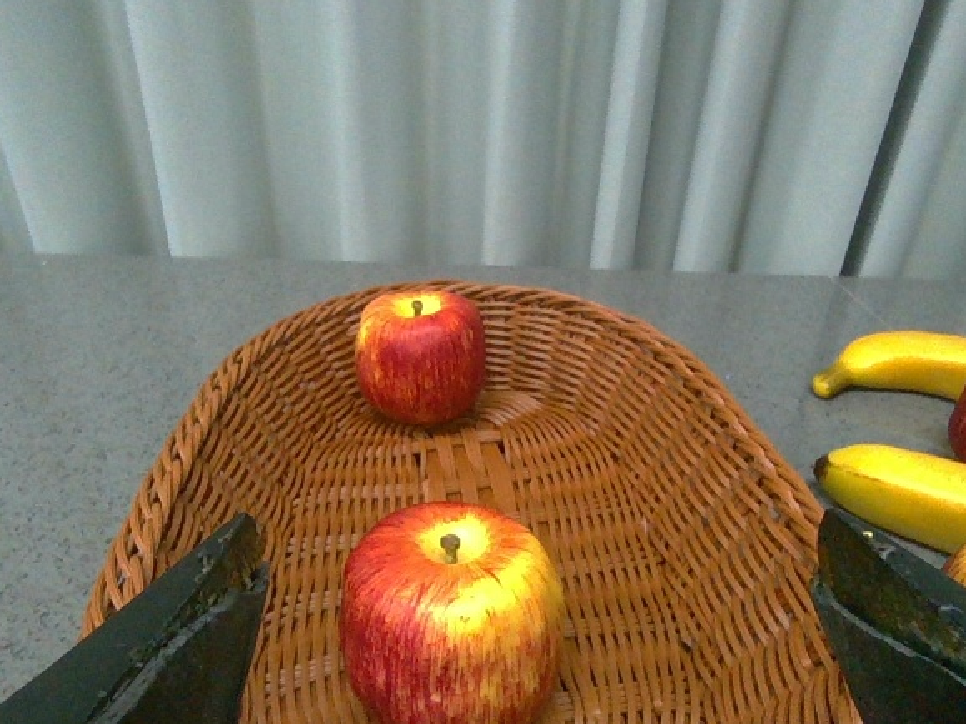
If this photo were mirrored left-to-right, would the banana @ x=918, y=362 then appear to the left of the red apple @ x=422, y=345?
Yes

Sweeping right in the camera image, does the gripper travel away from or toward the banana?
Toward

